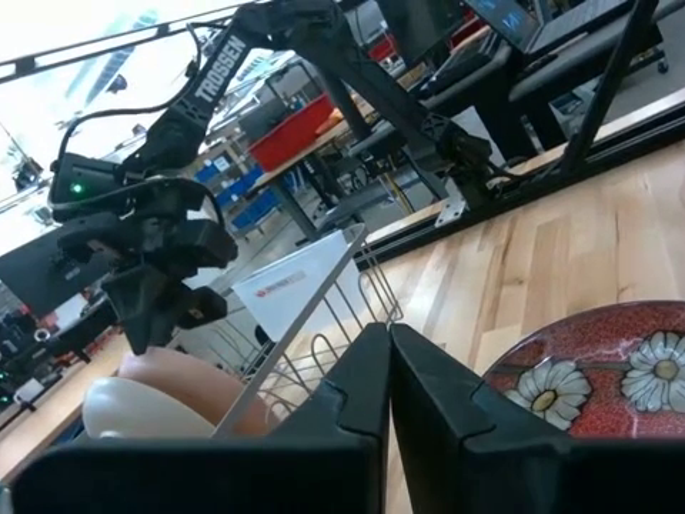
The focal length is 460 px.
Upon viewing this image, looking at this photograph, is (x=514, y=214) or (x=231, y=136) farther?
(x=231, y=136)

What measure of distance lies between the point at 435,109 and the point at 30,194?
374.1cm

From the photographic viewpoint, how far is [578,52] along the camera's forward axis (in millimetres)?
977

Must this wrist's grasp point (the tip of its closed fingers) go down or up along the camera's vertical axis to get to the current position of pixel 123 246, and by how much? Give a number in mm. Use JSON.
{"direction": "up", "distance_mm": 30}

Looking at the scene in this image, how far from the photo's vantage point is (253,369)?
730 mm

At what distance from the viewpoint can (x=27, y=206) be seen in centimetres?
366.4

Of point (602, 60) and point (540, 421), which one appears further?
point (602, 60)

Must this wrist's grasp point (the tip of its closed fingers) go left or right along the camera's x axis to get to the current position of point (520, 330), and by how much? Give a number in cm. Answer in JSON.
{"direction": "right", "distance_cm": 16.3}

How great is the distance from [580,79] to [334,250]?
755 mm

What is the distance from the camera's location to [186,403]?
400 millimetres

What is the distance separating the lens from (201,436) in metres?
0.39

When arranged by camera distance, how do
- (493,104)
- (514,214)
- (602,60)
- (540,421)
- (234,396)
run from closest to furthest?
(540,421), (234,396), (514,214), (602,60), (493,104)

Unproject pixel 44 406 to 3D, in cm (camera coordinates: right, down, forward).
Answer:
(-139.5, 70.0, 215.5)

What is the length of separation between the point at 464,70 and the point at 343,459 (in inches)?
46.64

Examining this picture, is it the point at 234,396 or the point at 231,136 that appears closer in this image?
the point at 234,396

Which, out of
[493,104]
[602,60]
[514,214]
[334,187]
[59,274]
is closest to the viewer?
[514,214]

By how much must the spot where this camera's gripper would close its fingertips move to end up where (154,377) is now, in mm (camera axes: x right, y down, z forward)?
(-178, 87, 301)

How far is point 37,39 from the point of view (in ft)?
9.52

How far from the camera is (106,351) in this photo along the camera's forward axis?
2.43 meters

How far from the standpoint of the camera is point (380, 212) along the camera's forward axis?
377.7 centimetres

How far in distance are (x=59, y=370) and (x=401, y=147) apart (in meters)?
2.39

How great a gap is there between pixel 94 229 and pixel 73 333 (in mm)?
2845

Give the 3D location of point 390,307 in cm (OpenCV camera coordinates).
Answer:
(6.9, 7.3, 66.4)

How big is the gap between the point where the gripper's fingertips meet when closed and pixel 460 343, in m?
0.40

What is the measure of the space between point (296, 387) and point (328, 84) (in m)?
0.88

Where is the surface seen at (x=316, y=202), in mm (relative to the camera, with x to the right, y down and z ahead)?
(-228, -478, 4054)

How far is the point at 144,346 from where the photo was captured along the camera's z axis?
432 mm
